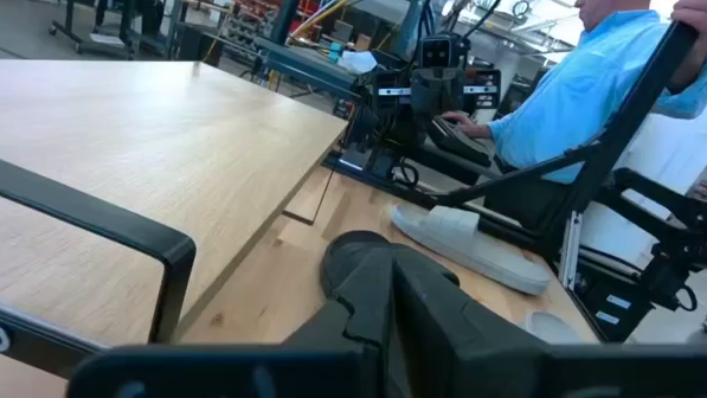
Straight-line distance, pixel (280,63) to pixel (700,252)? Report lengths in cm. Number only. 102
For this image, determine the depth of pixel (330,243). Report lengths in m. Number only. 0.44
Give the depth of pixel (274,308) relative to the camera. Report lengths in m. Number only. 0.34
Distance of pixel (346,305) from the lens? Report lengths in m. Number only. 0.07
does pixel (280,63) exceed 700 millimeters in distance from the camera yep
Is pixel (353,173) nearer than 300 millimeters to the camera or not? nope
